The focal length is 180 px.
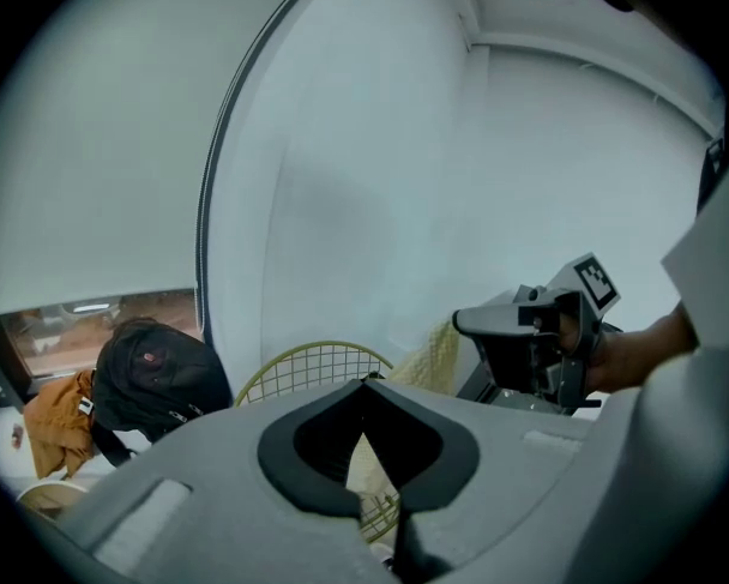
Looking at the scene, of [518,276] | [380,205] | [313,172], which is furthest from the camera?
[518,276]

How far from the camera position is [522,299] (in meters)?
0.665

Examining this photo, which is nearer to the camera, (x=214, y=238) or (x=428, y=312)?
(x=214, y=238)

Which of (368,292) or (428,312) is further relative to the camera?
(428,312)

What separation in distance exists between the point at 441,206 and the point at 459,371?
3.377ft

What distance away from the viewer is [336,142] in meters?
0.397

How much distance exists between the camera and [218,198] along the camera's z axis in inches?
11.96

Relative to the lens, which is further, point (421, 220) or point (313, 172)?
point (421, 220)

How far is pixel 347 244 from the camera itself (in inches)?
23.50

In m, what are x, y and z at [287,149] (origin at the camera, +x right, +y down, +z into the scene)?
(-0.169, -0.310, 0.316)

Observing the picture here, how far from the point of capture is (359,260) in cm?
68.3

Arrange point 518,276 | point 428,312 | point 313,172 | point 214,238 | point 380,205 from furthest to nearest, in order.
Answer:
point 428,312 → point 518,276 → point 380,205 → point 313,172 → point 214,238

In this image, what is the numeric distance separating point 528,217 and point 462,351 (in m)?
0.861

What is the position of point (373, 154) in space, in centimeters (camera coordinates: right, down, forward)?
(2.8, -45.5, 51.1)

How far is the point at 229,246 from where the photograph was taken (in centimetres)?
30.7

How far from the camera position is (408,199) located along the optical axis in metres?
0.767

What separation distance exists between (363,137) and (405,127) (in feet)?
0.883

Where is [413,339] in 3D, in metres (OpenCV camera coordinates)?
(0.329, 0.327, 1.186)

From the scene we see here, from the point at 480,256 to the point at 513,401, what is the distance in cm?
73.9

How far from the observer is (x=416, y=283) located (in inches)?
44.36

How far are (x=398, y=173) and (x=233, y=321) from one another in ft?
2.494

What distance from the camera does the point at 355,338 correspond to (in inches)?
35.19

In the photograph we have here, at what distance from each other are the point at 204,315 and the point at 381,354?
105.2cm
